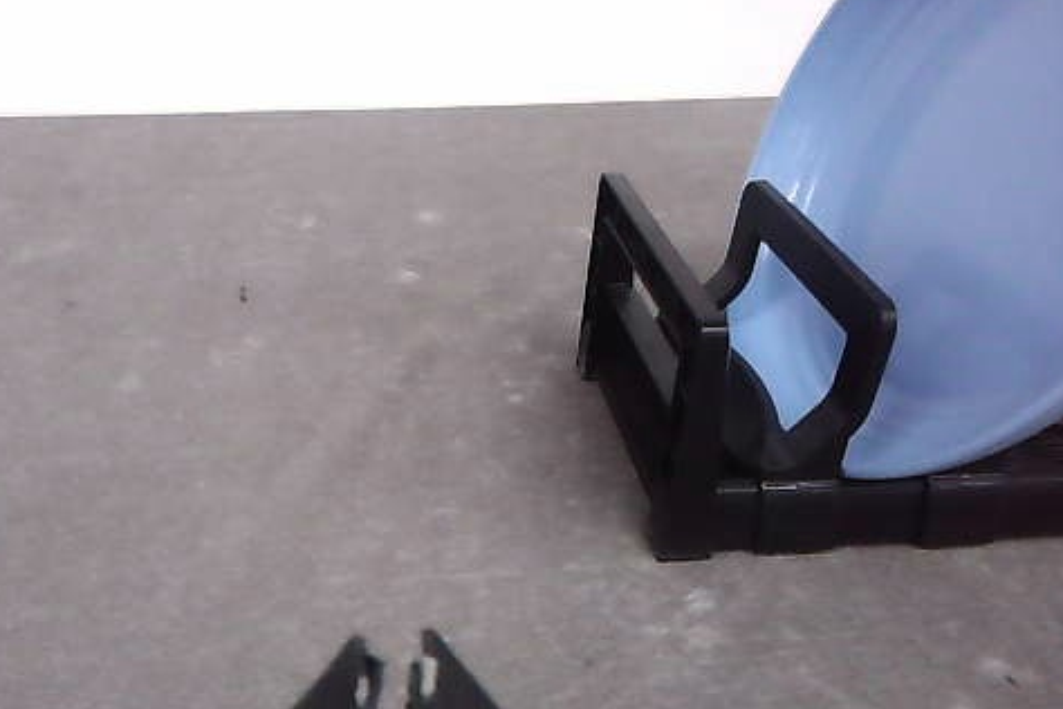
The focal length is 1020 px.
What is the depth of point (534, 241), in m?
0.52
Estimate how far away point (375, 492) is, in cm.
34.0
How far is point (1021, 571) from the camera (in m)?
0.31
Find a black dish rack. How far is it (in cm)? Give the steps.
Location: (736, 481)
Edge pixels: (829, 241), (829, 548)
Size in pixels = 548 − 241 = 307 px
Physical size ≈ 9.4 cm
Distance = focal length × physical size / size in pixels = 1020 × 9.4 / 307 = 31.2 cm
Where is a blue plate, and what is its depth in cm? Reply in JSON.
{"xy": [927, 126], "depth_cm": 35.1}
